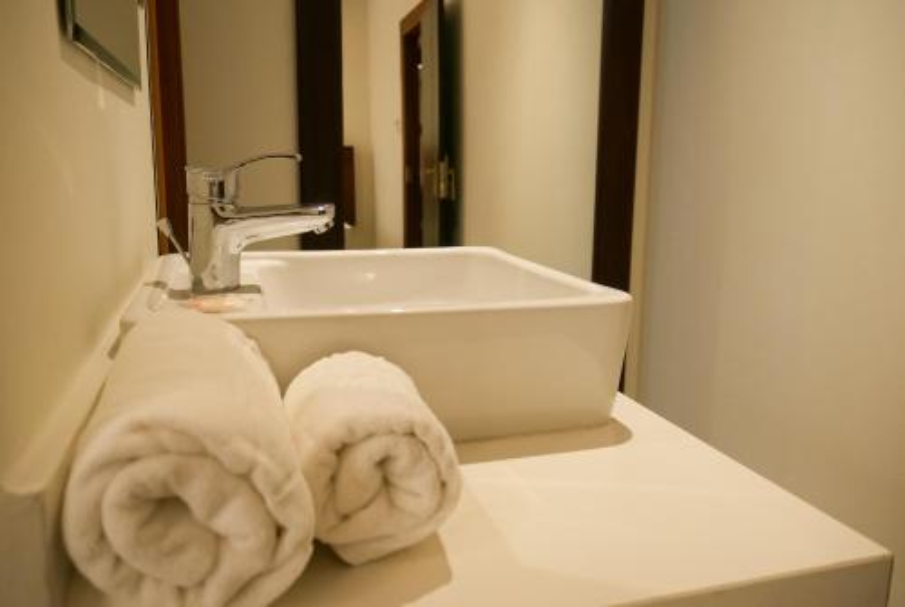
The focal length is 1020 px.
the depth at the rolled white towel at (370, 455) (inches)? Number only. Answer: 26.1
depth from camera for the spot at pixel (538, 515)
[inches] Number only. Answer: 29.2
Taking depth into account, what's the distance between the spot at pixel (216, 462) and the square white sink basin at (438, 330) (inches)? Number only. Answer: 10.7
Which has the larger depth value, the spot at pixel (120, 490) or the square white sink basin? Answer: square white sink basin
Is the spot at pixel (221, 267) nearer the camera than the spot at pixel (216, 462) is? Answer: No.
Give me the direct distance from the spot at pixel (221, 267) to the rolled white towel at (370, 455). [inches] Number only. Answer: 16.3
